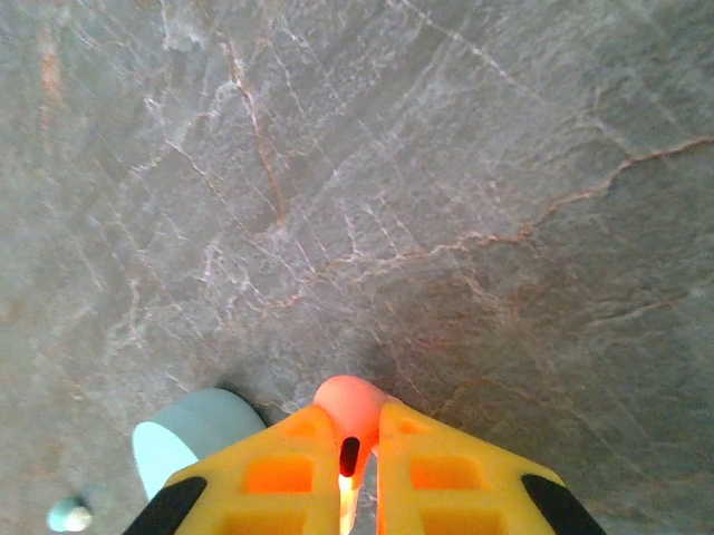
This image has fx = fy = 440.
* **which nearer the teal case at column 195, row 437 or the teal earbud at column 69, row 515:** the teal case
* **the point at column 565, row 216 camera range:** 69 mm
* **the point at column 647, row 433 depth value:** 72 mm
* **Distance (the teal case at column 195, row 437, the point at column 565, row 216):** 101 mm
